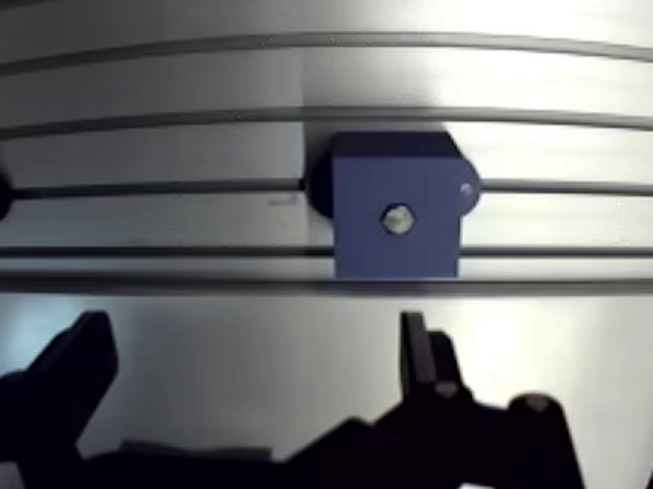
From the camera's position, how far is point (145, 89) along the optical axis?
14.50 inches

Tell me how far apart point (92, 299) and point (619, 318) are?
39.4 cm

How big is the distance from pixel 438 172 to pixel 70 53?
25.4cm

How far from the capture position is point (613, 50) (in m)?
0.35

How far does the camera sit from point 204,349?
0.43 m

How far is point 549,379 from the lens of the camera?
1.415 ft

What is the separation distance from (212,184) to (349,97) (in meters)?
0.11

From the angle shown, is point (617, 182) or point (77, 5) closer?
point (77, 5)

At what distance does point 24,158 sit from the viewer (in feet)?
1.28

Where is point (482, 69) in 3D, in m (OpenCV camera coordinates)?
(0.096, -0.110, 0.353)

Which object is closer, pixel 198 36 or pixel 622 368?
pixel 198 36

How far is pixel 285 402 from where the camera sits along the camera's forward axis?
1.475 feet

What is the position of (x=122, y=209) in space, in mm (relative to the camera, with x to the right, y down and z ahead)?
(-144, -25, 403)

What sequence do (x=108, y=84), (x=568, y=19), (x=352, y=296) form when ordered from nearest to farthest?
(x=568, y=19) < (x=108, y=84) < (x=352, y=296)

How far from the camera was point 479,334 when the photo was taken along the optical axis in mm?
418

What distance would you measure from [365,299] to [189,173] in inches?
5.84

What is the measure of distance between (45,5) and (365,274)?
0.907 feet

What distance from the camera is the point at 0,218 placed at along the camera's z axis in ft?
1.33

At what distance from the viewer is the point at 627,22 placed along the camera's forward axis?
33.3cm

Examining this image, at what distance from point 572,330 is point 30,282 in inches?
16.41

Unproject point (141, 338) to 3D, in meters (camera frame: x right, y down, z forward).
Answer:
(-0.140, 0.070, 0.433)

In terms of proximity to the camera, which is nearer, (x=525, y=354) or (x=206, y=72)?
(x=206, y=72)

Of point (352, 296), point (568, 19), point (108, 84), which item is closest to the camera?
point (568, 19)
